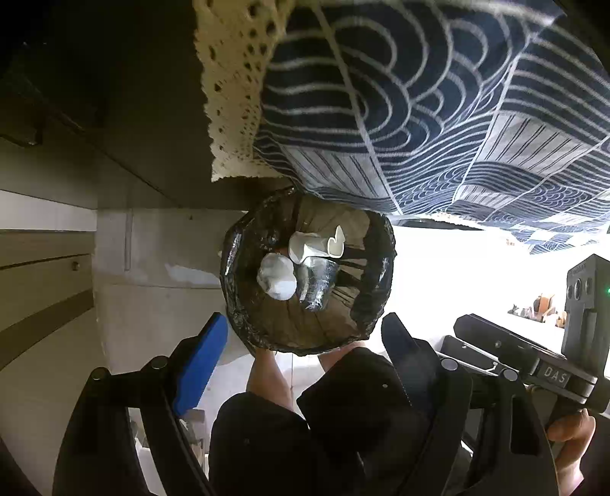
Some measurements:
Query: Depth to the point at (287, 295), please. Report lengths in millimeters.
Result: 346 millimeters, roughly.
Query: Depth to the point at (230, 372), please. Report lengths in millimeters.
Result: 793 millimeters, roughly.
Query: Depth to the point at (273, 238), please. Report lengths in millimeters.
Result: 377 millimeters, roughly.
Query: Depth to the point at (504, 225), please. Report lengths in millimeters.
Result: 299 millimeters, roughly.
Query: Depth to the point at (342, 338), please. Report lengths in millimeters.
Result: 345 millimeters, roughly.
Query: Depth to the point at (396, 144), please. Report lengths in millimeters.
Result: 87 millimeters, roughly.
